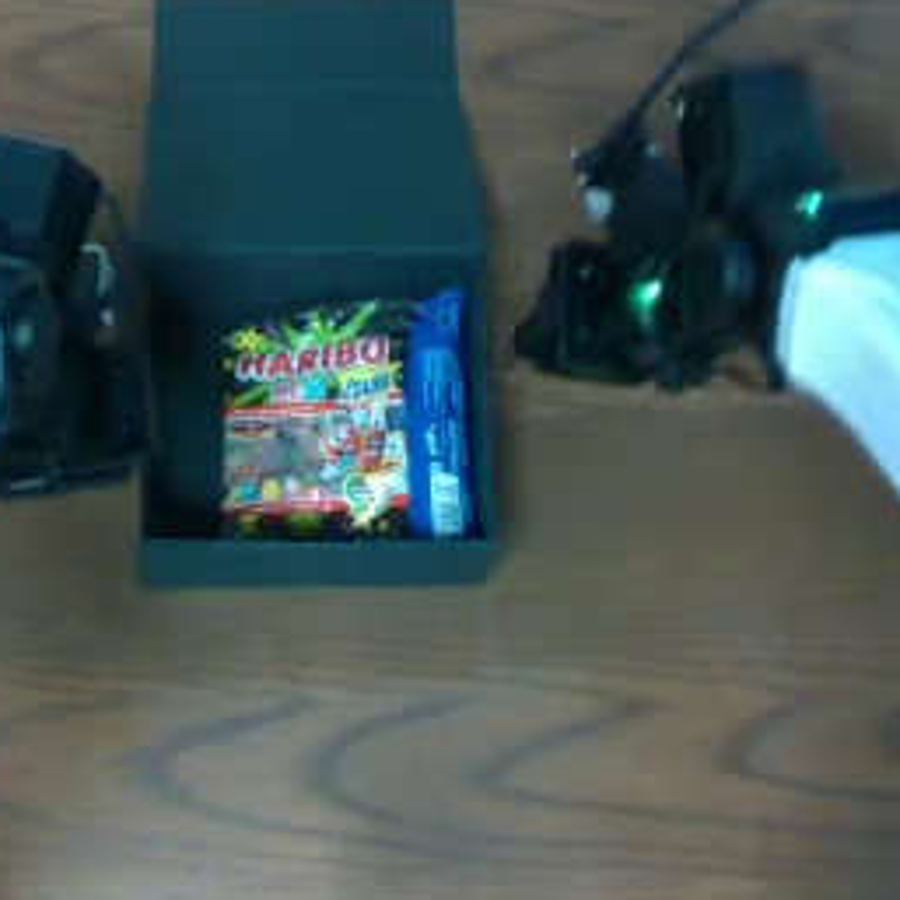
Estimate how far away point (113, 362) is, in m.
0.81
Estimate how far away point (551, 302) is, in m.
0.86
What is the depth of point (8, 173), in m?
0.71
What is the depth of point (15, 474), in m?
0.81
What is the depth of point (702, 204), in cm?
73.9
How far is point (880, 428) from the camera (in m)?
0.59
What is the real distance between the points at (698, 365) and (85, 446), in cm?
32.2
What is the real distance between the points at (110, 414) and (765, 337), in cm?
32.2
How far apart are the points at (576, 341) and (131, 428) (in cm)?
22.6
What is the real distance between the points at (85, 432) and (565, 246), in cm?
25.6
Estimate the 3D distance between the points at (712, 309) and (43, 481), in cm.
34.0
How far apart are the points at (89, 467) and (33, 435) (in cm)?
4.9
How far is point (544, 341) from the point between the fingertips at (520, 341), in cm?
9.5
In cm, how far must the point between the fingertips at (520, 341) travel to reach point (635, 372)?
10.2
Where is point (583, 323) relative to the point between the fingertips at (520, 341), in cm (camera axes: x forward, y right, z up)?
-10.4, 1.7, -0.2
